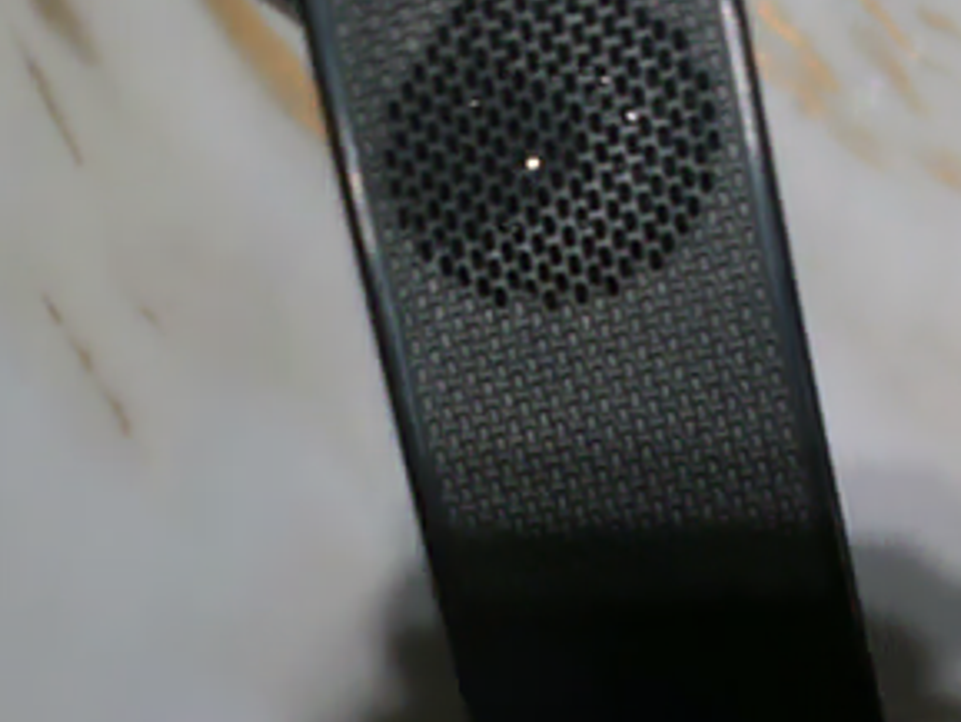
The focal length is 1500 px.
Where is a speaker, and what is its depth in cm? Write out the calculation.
Position in the image: (537, 88)
Endpoints: (410, 471), (814, 392)
Size in pixels = sqrt((814 - 410)**2 + (471 - 392)**2) = 412 px
Real size ~ 5.8 cm
Distance from the camera = focal length * real size / size in pixels = 1500 * 5.8 / 412 = 21.1 cm
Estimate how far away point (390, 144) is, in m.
0.21
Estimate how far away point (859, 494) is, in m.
0.27
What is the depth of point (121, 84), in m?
0.27
